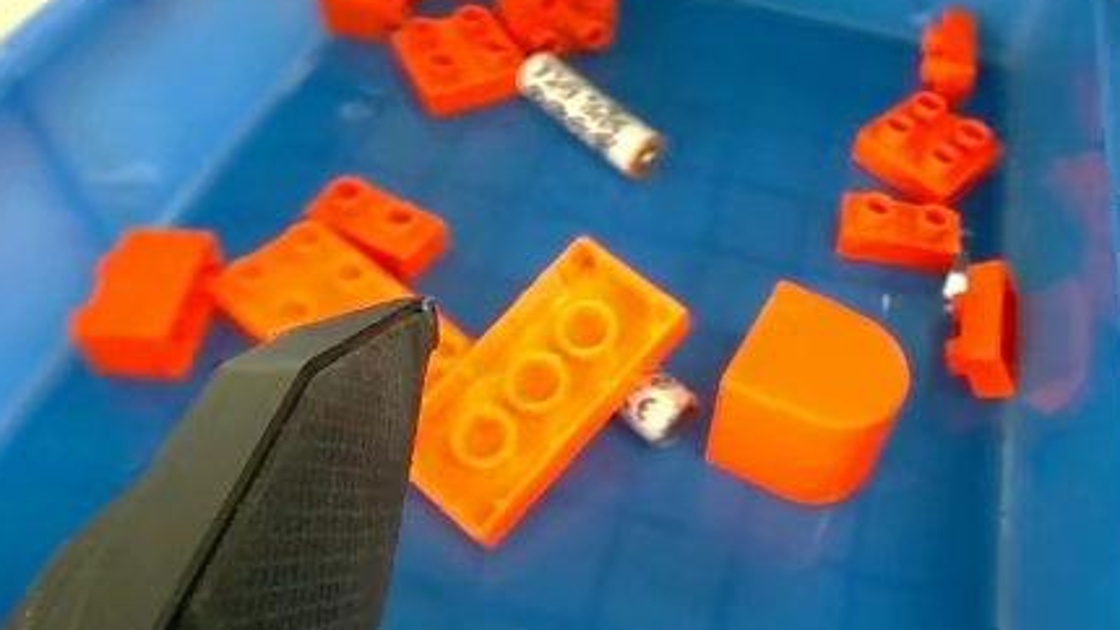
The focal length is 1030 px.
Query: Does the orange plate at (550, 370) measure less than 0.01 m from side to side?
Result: no
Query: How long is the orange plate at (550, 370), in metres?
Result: 0.061
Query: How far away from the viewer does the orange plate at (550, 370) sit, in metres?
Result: 0.210
